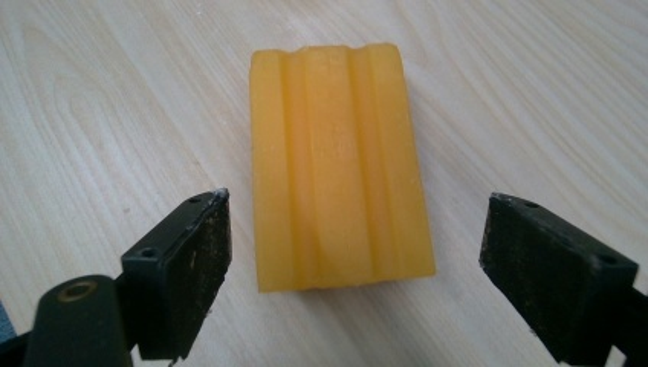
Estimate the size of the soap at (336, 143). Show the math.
True span ≈ 10.6 cm
Edges: (329, 46), (347, 286)
Span in the image = √((347 - 329)² + (286 - 46)²) = 241 px
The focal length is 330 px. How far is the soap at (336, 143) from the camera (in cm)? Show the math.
Depth = focal length × true span / span in the image = 330 × 10.6 / 241 = 14.5 cm
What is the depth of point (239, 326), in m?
0.154
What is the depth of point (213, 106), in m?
0.177
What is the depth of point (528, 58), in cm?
19.1
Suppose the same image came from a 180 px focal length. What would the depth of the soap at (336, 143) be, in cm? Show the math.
Depth = focal length × true span / span in the image = 180 × 10.6 / 241 = 7.9 cm
